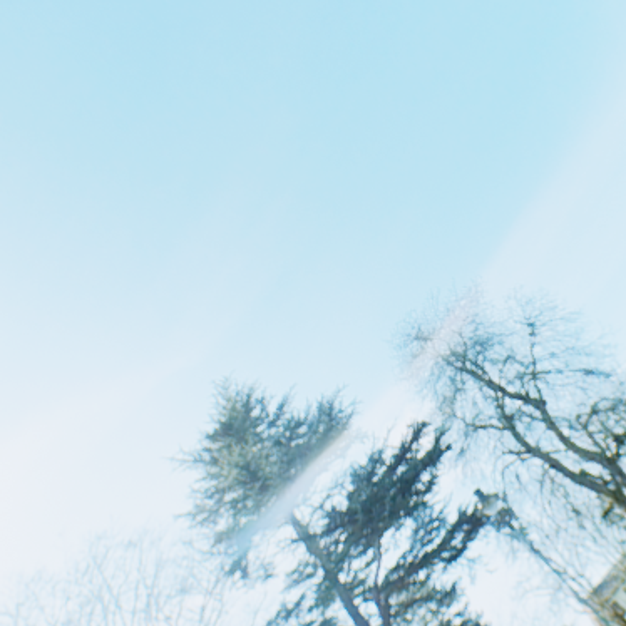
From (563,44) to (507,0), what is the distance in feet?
27.1

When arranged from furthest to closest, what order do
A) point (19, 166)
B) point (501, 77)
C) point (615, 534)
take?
point (19, 166) → point (501, 77) → point (615, 534)

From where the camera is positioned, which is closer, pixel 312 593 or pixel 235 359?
pixel 312 593

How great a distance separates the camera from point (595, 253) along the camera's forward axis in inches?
2382

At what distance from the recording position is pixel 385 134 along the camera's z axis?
6737 centimetres

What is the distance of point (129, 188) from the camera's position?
68.7m

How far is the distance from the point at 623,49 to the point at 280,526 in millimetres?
68160

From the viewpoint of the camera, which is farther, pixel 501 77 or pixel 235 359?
pixel 235 359

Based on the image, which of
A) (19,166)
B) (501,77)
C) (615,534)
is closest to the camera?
(615,534)

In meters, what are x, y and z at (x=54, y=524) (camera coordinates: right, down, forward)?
(-26.83, 22.40, 64.32)

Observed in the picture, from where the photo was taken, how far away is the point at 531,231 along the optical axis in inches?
2504

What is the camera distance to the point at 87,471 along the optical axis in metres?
66.5

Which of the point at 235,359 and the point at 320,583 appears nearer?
the point at 320,583

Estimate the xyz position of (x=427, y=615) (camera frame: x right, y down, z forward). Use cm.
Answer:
(1313, 3345, 6021)

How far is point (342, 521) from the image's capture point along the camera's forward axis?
65.9 metres

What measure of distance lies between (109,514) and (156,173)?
130 feet

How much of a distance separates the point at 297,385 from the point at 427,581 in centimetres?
2750

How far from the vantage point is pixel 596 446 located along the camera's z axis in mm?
58901

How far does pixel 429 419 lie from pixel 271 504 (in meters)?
21.5

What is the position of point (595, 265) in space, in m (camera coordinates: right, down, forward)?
(34.60, -5.84, 60.65)

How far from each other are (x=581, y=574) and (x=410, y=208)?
47130 mm

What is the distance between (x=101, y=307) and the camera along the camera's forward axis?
227 ft

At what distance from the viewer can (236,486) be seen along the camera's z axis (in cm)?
6791
